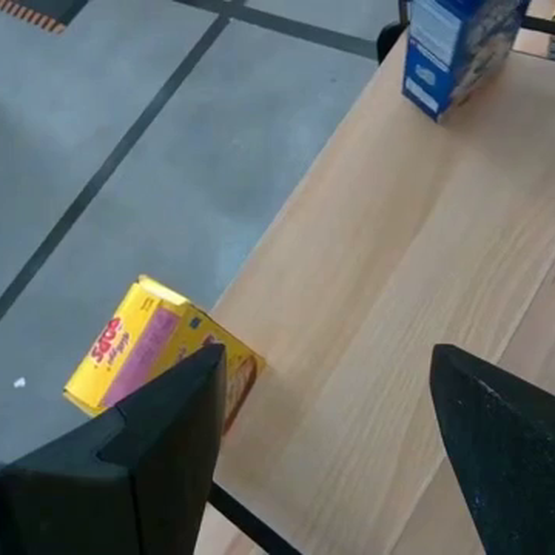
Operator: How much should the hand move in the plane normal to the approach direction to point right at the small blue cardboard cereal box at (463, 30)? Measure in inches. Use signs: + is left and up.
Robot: -3.9, 3.8
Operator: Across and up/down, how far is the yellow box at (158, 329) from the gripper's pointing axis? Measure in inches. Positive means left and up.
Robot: 3.0, -2.0
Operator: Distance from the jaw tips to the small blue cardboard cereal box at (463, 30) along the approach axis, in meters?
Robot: 0.251
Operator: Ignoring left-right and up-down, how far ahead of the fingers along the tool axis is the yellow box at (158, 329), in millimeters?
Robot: 127
